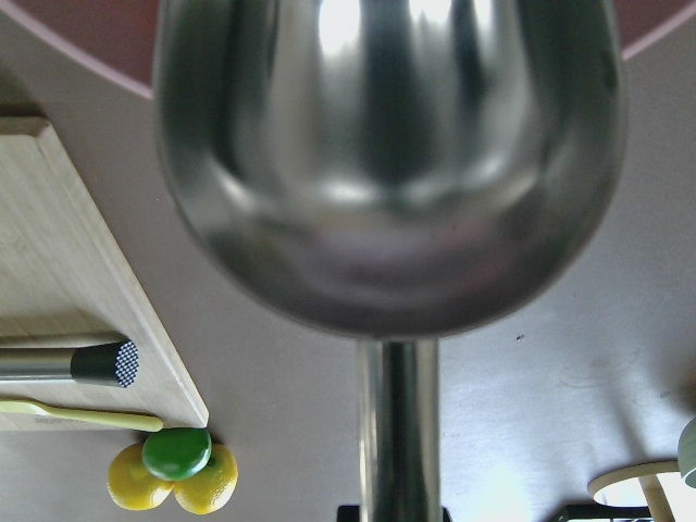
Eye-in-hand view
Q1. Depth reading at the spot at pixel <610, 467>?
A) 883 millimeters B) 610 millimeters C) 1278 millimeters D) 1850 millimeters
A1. B) 610 millimeters

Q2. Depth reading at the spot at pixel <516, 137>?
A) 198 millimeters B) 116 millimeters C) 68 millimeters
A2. C) 68 millimeters

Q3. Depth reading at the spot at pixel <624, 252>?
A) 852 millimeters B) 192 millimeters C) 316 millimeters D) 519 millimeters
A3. C) 316 millimeters

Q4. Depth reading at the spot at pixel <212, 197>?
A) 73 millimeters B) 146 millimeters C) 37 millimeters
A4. A) 73 millimeters

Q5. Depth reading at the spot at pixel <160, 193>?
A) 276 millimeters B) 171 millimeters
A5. A) 276 millimeters

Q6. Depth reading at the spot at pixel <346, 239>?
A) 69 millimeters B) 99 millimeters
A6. A) 69 millimeters

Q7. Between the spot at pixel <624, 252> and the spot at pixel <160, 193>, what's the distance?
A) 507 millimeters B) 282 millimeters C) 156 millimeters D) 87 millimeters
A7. B) 282 millimeters

